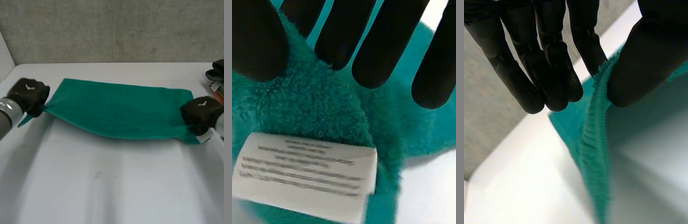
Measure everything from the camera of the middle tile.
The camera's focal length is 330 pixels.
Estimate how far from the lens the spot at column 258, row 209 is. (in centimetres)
The z-distance from the camera to the spot at column 258, row 209 is 16.9 centimetres.
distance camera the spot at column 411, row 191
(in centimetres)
The distance from the camera to the spot at column 411, row 191 is 23.2 centimetres.
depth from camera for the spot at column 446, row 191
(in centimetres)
Looking through the camera, the spot at column 446, row 191 is about 24.9 centimetres away.
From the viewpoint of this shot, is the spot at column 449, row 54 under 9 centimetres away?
no
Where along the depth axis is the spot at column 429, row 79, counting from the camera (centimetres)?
From where the picture was taken, the spot at column 429, row 79 is about 13.0 centimetres away.
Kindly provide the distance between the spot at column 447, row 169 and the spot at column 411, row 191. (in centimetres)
The spot at column 447, row 169 and the spot at column 411, row 191 sit about 5.0 centimetres from each other.
